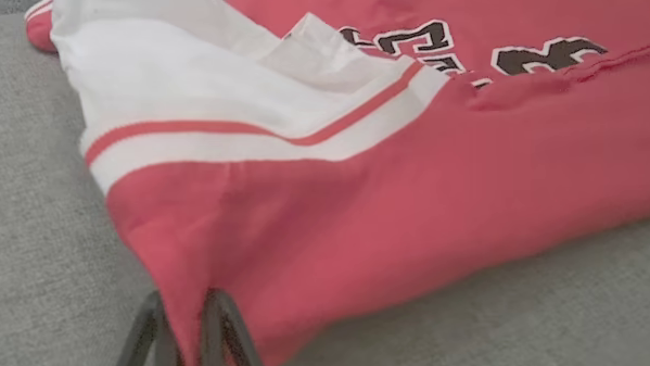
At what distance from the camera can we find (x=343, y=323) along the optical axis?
143 millimetres

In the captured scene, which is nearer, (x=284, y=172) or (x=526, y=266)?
(x=284, y=172)

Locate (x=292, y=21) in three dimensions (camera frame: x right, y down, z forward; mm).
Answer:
(-17, -79, 280)

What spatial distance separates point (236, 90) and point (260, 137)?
29 millimetres

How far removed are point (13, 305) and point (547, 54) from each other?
0.27m

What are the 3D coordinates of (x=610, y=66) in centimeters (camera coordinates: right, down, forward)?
(12.8, -5.1, 29.0)

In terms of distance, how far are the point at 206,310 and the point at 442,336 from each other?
0.08 meters

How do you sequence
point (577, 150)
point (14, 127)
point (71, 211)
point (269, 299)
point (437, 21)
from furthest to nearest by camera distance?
1. point (437, 21)
2. point (577, 150)
3. point (14, 127)
4. point (71, 211)
5. point (269, 299)

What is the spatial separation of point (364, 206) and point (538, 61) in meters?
0.17

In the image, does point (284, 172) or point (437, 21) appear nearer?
point (284, 172)

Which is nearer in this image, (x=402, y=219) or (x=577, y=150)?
(x=402, y=219)

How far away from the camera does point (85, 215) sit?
0.14 metres

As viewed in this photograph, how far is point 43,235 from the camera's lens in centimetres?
13.6

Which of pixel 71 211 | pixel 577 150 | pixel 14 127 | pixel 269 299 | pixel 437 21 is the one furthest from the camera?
pixel 437 21

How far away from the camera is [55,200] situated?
14.7 centimetres

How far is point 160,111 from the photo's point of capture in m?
0.15

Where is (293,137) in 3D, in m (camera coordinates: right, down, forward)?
(-0.010, -0.014, 0.166)

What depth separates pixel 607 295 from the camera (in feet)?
0.58

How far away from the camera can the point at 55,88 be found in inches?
7.69

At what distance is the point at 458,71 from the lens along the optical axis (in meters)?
0.26

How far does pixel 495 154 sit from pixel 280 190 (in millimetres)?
90

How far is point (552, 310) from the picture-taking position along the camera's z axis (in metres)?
0.17

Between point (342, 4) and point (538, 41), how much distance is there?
0.10m
